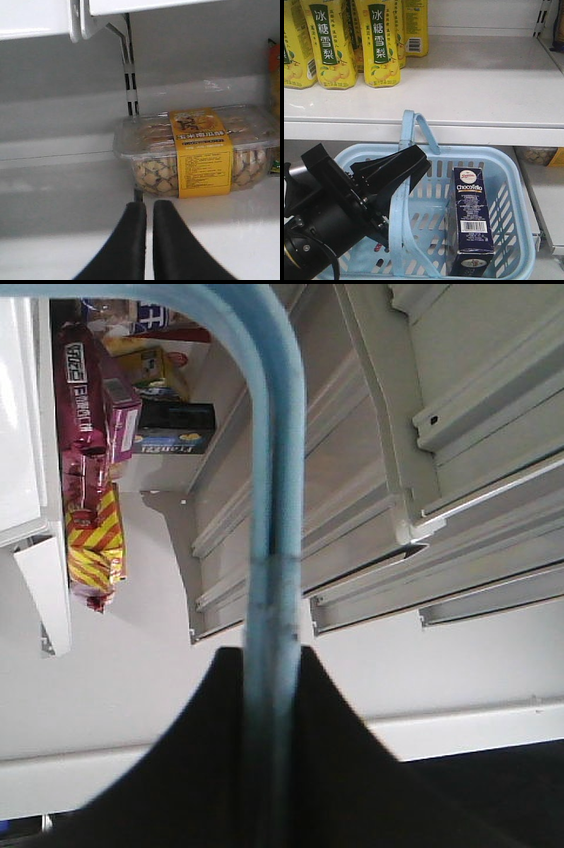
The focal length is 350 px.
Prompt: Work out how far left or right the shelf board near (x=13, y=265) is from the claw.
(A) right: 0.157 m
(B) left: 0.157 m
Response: (B)

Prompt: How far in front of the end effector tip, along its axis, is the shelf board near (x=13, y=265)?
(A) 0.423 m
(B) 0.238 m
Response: (B)

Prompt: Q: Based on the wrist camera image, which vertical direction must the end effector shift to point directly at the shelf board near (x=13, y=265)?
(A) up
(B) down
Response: (B)

